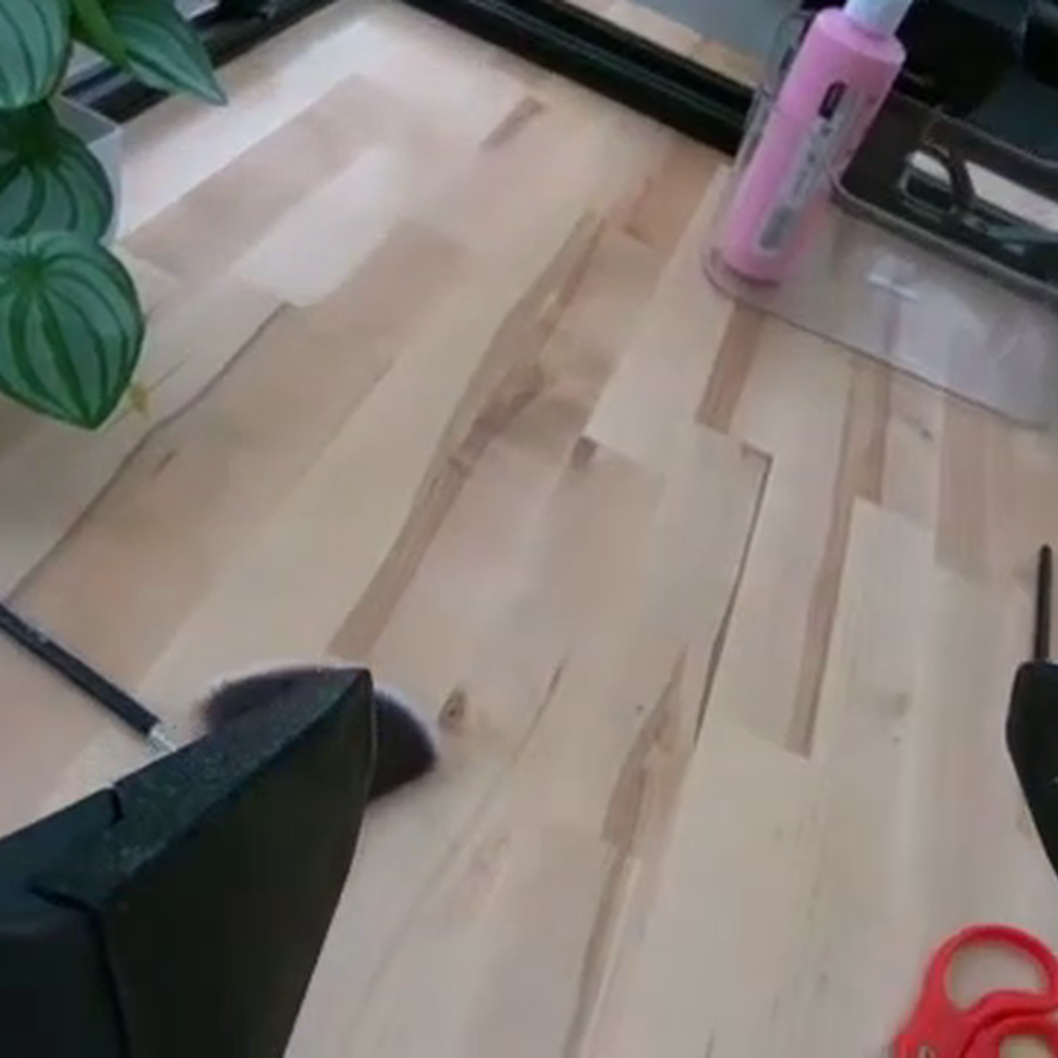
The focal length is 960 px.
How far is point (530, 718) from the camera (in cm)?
33.0
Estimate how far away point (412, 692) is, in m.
0.322
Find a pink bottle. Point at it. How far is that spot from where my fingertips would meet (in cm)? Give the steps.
Where the fingertips would meet: at (696, 704), depth: about 11.0 cm
Pink bottle: at (850, 57), depth: about 45.6 cm
Forward = object depth - fingertip depth = 45.6 - 11.0 = 34.6 cm
Right of the fingertips: about 10.7 cm
Down from the fingertips: about -25.1 cm
Distance = sqrt(forward^2 + right^2 + down^2) = sqrt(34.6^2 + 10.7^2 + (-25.1)^2) = 44.1 cm
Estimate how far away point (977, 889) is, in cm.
34.2
